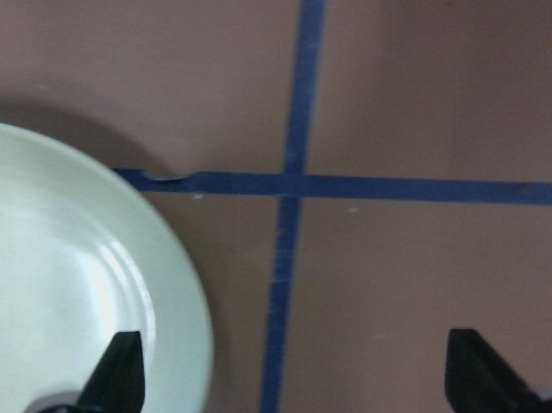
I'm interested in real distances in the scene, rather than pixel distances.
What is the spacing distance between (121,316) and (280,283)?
7.3cm

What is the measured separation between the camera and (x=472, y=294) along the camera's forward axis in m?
0.234

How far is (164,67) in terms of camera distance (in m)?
0.199

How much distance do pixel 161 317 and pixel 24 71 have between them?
116 millimetres

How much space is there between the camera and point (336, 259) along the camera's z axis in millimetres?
226

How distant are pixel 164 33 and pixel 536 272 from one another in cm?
19.1

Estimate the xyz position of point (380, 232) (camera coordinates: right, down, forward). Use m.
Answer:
(0.046, 0.011, 0.223)

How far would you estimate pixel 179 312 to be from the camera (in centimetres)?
21.7

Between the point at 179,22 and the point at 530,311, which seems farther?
the point at 530,311

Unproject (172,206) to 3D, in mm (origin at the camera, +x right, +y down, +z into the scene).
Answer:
(-45, 0, 215)

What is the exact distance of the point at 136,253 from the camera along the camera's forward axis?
8.38 inches

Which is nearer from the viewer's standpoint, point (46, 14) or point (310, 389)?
point (46, 14)

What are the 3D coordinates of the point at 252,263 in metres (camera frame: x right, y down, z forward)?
(-0.011, 0.026, 0.225)

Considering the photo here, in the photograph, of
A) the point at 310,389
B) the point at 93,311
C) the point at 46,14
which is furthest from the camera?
the point at 310,389

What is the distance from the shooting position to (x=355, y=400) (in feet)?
0.818

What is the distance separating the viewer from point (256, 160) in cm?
21.1

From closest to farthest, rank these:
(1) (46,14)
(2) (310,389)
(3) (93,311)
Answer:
(1) (46,14), (3) (93,311), (2) (310,389)

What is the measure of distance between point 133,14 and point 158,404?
0.561 ft

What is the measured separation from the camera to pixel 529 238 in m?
0.226

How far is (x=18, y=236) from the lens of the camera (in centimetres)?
21.3

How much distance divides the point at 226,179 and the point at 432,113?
0.290ft

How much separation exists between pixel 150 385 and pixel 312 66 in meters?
0.160
